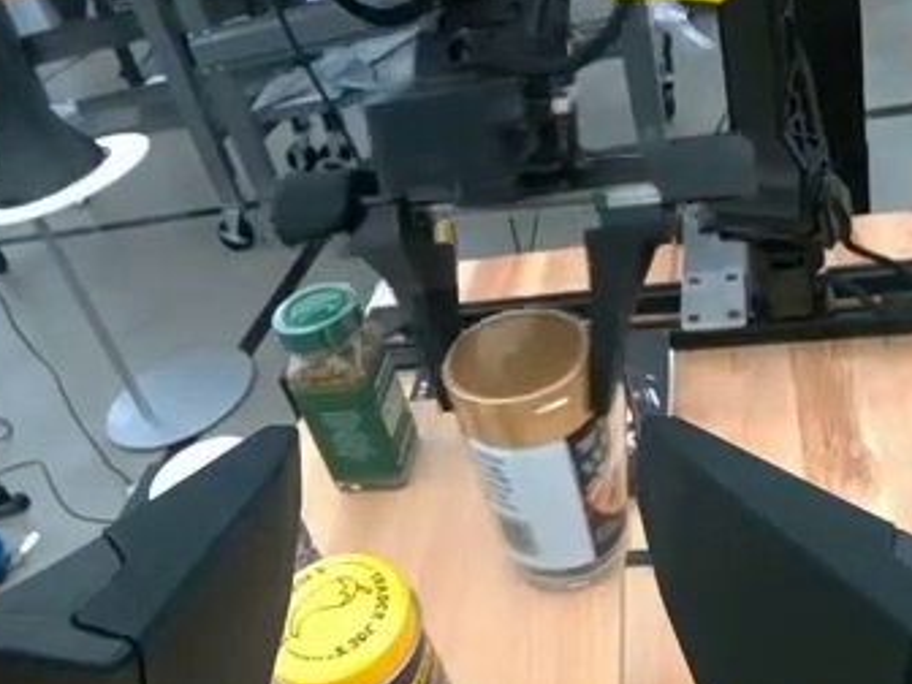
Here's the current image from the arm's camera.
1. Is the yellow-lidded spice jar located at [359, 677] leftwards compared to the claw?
Yep
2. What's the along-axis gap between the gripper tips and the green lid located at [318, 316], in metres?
0.298 m
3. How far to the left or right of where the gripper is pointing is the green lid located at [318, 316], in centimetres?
Left: 5.0 cm
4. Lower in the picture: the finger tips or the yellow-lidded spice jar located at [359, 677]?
The yellow-lidded spice jar located at [359, 677]
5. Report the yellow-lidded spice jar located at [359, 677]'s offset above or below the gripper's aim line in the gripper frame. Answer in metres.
Down: 0.130 m
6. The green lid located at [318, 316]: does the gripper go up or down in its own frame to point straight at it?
Down
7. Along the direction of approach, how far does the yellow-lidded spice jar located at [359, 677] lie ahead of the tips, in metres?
0.103 m
